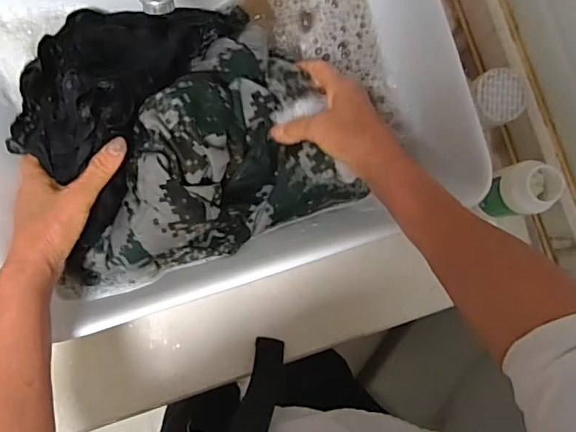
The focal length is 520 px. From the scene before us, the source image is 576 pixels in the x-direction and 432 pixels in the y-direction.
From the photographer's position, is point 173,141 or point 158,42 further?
point 158,42

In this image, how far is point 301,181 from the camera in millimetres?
508

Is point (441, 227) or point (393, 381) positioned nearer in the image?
point (441, 227)

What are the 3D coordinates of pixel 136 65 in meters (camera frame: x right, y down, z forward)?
(-0.145, -0.143, 0.493)

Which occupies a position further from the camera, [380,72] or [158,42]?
[380,72]

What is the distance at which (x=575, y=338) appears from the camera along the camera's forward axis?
1.156ft

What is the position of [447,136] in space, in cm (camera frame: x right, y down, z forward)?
(16.0, -8.0, 53.4)

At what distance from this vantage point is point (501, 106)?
567 mm

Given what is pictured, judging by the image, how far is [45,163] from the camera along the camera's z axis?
1.505 feet

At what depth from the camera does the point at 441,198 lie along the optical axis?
41.9cm

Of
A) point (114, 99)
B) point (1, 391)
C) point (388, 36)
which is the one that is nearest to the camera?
point (1, 391)

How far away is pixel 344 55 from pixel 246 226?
218 millimetres

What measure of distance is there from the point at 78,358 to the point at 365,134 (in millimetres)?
394

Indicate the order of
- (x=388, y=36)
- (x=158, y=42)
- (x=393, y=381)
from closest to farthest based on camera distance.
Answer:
(x=158, y=42) < (x=388, y=36) < (x=393, y=381)

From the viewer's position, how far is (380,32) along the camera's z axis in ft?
1.88

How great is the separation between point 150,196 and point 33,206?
0.316ft

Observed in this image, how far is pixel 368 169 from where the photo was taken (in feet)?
1.50

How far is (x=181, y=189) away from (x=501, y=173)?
0.34 meters

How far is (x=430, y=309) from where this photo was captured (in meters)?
0.60

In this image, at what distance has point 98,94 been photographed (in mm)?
442

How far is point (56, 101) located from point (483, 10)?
47.9 cm

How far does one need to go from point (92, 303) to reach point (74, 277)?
33mm

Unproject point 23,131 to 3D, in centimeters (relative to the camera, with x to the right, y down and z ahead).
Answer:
(-24.7, -7.9, 47.8)
